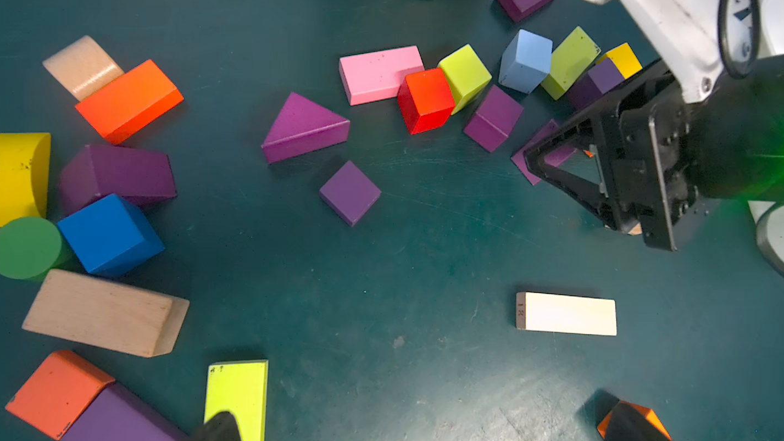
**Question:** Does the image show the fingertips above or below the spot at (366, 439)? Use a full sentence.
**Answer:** In the image, the fingertips are above the spot at (366, 439).

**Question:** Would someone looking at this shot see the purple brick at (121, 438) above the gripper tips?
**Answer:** No.

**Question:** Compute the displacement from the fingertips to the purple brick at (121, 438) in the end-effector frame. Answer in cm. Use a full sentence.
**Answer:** The displacement from the fingertips to the purple brick at (121, 438) in the end-effector frame is 15.3 centimetres to the left, 9.5 centimetres down and 5.7 centimetres forward.

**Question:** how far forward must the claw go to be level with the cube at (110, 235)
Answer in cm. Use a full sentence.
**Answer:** The forward offset of the cube at (110, 235) from the gripper's fingertips along the gripper's axis is 10.4 centimetres.

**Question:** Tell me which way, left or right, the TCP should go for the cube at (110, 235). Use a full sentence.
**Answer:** From the hand's current position, the cube at (110, 235) is to the left.

